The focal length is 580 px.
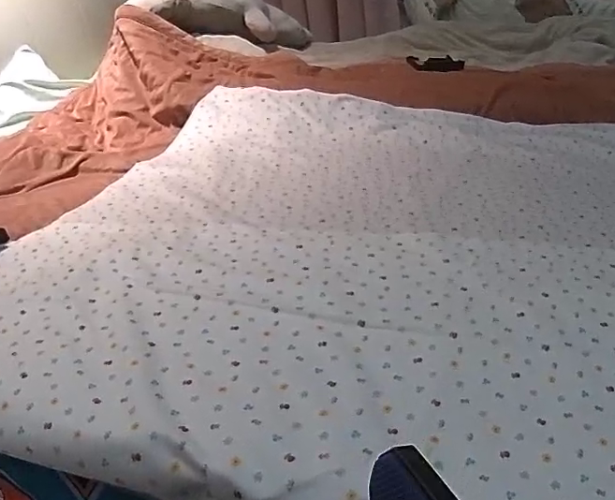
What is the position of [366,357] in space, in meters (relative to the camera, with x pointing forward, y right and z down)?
(0.479, 0.050, 0.085)

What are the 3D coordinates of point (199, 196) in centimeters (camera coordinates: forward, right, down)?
(81.0, -14.8, -7.5)

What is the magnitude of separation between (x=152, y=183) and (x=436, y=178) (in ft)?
1.363

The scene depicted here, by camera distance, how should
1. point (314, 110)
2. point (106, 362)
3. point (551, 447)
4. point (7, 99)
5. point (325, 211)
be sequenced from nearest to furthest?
1. point (551, 447)
2. point (106, 362)
3. point (325, 211)
4. point (314, 110)
5. point (7, 99)

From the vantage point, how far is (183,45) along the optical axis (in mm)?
1302

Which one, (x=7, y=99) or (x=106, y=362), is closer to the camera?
(x=106, y=362)

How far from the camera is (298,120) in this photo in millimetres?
982

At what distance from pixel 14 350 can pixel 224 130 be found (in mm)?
575

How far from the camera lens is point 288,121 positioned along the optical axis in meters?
0.980

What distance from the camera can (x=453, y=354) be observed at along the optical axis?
473 mm

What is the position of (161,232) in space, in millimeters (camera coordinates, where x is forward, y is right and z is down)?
(711, -178, -22)

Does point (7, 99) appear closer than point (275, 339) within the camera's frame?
No

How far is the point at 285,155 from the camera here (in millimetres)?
906

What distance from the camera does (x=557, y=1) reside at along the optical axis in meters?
1.476

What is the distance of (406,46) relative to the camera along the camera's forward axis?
52.23 inches

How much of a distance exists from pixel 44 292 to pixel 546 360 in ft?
1.662

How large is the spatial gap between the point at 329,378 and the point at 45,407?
23.1 cm

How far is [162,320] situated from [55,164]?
2.015ft

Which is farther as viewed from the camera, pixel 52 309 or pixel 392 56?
pixel 392 56

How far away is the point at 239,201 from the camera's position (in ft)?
2.589

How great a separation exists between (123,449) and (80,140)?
79.1 centimetres

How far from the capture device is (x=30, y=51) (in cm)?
147.9

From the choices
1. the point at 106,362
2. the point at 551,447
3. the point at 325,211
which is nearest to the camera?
the point at 551,447
